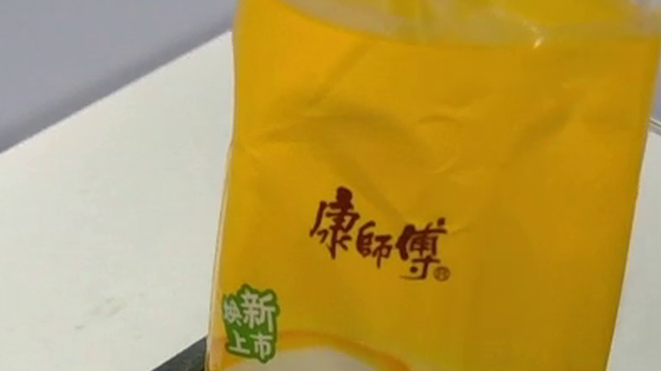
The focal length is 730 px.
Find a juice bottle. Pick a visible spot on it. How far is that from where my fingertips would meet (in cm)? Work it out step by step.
Where the fingertips would meet: at (388, 352), depth ≈ 14.9 cm
Juice bottle: at (450, 59), depth ≈ 7.1 cm
Ahead = object depth - fingertip depth = 7.1 - 14.9 = -7.8 cm
Right of the fingertips ≈ 0.9 cm
Down from the fingertips ≈ -3.7 cm
Straight-line distance = sqrt(ahead^2 + right^2 + down^2) = sqrt((-7.8)^2 + 0.9^2 + (-3.7)^2) = 8.7 cm
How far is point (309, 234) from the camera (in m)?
0.077
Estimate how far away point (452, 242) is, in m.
0.076
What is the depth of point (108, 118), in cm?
68.7
